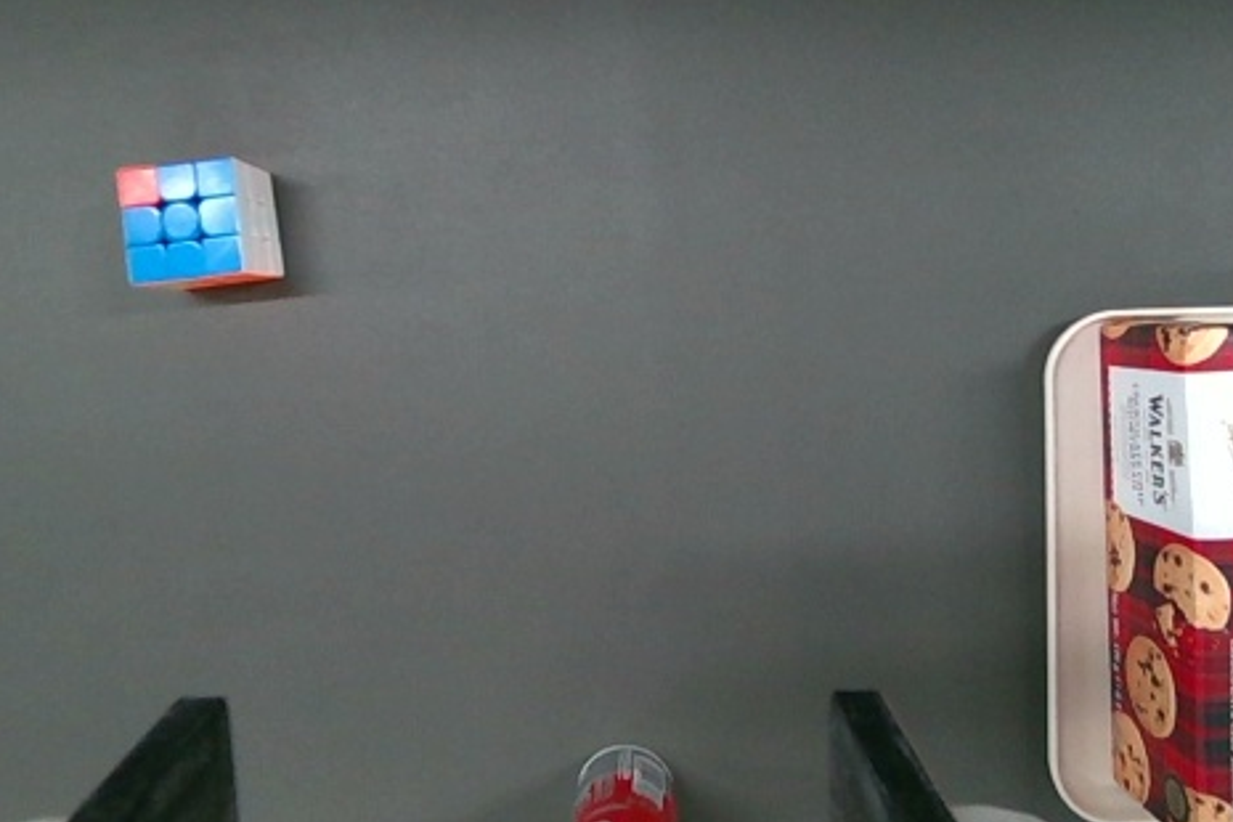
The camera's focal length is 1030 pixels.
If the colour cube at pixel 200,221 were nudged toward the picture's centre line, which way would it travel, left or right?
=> Right.
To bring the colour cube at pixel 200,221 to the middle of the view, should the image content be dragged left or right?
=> Right.
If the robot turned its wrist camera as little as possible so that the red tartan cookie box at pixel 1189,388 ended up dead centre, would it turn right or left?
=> Right.
